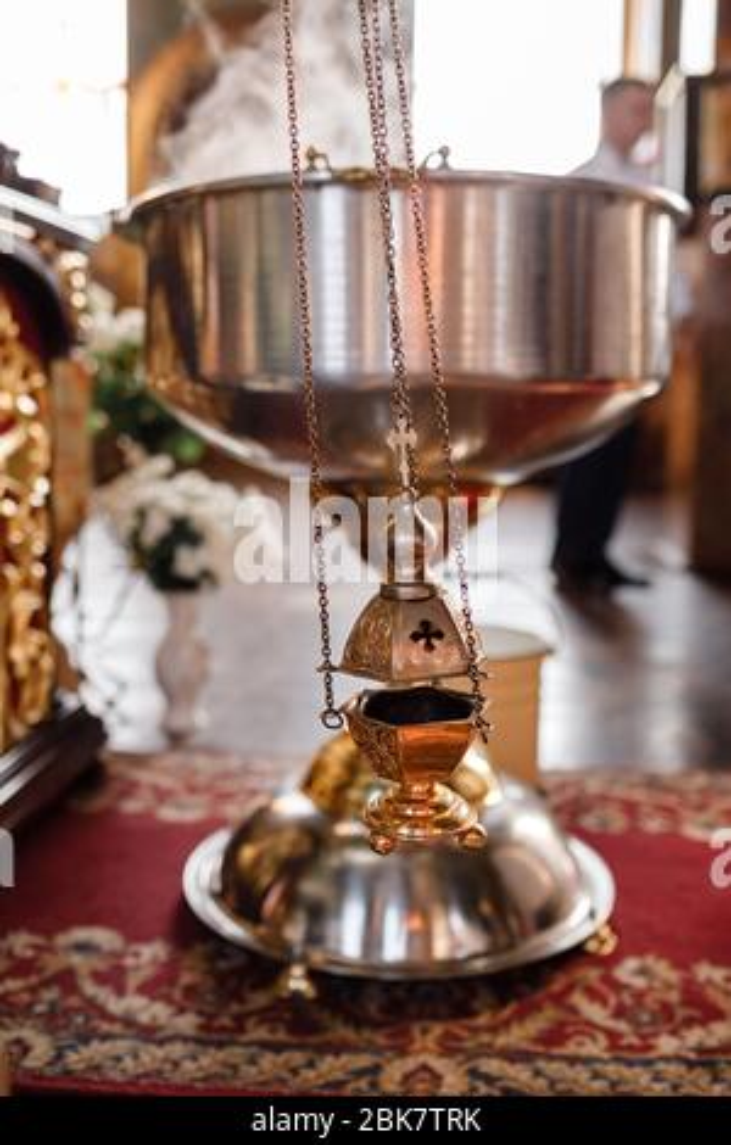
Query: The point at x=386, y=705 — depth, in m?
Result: 1.319 meters
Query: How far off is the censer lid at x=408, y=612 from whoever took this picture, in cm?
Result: 126.9 centimeters
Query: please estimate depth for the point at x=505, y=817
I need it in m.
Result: 1.782 meters
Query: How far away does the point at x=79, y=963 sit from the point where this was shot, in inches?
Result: 67.8 inches
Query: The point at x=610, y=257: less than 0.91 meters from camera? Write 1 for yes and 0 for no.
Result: 0
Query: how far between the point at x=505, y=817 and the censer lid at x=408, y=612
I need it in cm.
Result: 55.7 centimeters
